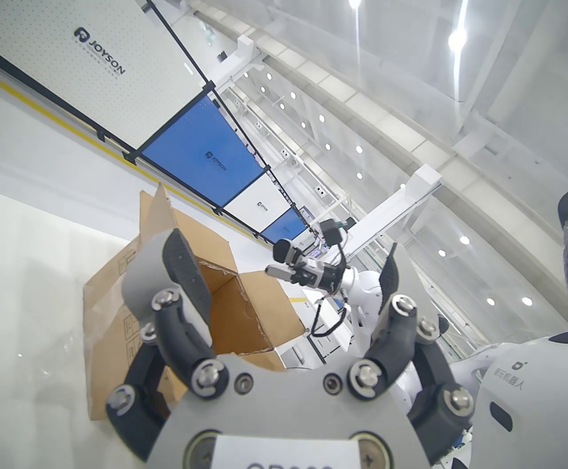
<question>depth of the spot at pixel (x=389, y=184)</question>
<answer>It's 22.5 ft away.</answer>
<question>At what distance from the camera does the spot at pixel (x=463, y=73) appear?</question>
<answer>11.8 ft, roughly.</answer>
<question>Tell which is farther away: the spot at pixel (x=144, y=159) or the spot at pixel (x=463, y=129).</question>
<answer>It's the spot at pixel (x=463, y=129).</answer>
<question>Are the camera and the spot at pixel (x=347, y=284) separated by more than 0.63 ft?</question>
<answer>Yep</answer>
<question>Relative to the camera, is the spot at pixel (x=222, y=53) farther off than the spot at pixel (x=503, y=269)?</question>
<answer>Yep</answer>
